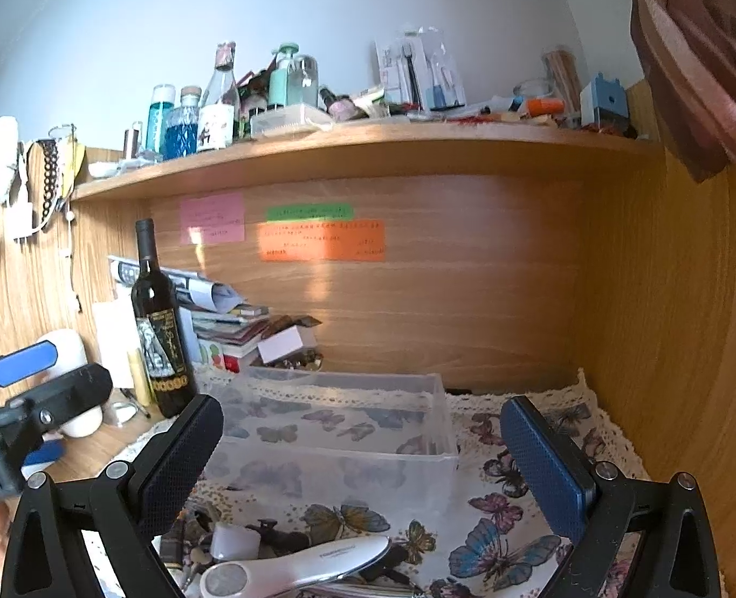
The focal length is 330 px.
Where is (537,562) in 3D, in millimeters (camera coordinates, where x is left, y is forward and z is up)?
(-140, 179, -211)

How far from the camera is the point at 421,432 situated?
0.40m

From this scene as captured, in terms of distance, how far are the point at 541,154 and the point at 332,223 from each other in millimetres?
323

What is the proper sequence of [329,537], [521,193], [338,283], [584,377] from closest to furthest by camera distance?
[329,537]
[584,377]
[521,193]
[338,283]

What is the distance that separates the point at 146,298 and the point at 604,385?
621 millimetres

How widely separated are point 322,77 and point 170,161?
318 mm

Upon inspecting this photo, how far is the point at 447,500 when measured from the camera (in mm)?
263

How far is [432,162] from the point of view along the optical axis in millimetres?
368

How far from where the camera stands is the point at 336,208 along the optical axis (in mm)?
500

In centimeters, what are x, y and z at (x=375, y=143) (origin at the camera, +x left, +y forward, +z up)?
(-0.7, 27.5, 13.9)

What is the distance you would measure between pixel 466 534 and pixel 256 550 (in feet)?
0.59

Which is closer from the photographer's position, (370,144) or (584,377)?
(370,144)

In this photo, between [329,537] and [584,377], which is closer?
[329,537]

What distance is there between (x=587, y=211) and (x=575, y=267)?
0.298 ft

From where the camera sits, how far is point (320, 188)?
497 mm

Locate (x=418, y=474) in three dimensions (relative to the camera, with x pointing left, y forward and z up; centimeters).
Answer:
(-4.4, 25.5, -15.0)

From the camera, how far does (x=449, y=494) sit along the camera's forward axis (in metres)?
0.26

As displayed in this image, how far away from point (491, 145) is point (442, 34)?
0.941 feet

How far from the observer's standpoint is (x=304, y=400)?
46.7 cm

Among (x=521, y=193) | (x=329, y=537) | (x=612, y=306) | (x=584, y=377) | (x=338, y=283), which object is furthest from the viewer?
(x=338, y=283)

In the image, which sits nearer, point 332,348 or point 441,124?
point 441,124

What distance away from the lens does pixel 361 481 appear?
0.27m

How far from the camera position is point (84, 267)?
15.82 inches
